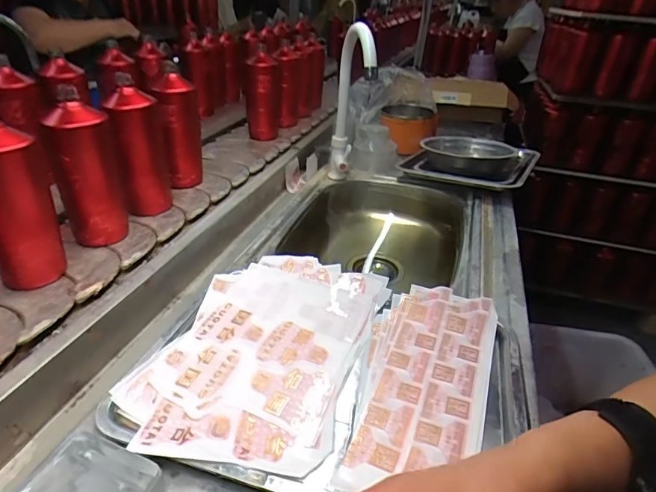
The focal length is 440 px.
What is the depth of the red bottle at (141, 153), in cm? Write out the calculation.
Opposite edges: (121, 72), (157, 215)
Actual span: about 22.9 cm
Apparent span = sqrt((157 - 121)^2 + (215 - 72)^2) = 147 px
Distance = focal length * actual span / apparent span = 440 * 22.9 / 147 = 68.5 cm
